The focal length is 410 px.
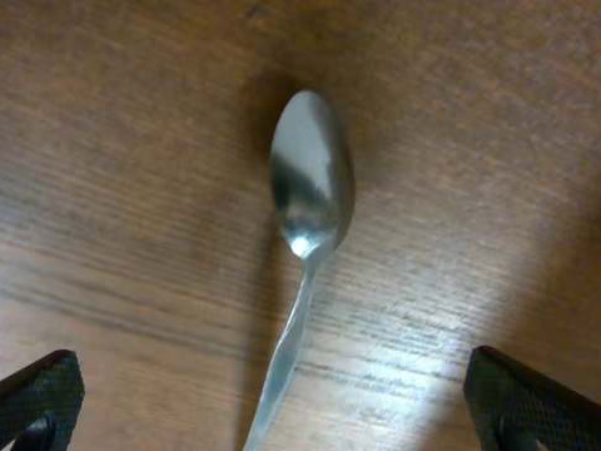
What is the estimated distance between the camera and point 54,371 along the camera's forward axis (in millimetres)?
81

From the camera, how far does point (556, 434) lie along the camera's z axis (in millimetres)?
69

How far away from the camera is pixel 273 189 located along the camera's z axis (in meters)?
0.11

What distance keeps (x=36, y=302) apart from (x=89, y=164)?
4.9cm

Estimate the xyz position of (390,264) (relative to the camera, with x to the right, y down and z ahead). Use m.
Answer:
(0.028, 0.012, 0.130)

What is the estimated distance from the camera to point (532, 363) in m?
0.15

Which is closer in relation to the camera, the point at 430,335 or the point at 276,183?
the point at 276,183

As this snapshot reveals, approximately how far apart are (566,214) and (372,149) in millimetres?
67

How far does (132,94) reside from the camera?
0.330 ft

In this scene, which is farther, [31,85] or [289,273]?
[289,273]

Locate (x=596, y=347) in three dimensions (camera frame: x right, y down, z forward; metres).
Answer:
(0.108, 0.045, 0.154)

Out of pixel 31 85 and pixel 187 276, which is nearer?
pixel 31 85

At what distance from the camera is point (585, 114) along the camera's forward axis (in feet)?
0.39

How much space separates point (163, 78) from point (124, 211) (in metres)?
0.04

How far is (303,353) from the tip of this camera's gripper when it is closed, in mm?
46

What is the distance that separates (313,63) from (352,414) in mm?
124

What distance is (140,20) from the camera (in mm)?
95

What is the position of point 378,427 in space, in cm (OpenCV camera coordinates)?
(3.0, 7.8, 15.8)

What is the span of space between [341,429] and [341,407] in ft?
0.04

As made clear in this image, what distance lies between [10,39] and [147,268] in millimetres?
68

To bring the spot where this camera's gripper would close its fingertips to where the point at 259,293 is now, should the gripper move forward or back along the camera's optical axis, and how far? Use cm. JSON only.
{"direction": "forward", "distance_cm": 3.3}

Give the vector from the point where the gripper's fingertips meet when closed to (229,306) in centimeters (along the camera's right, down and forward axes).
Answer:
(-1.6, -0.8, 3.4)

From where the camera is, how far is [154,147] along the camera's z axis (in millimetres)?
106

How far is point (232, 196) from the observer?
11.4 cm

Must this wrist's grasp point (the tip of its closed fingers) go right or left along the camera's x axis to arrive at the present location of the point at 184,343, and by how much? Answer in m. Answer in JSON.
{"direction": "left", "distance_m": 0.032}
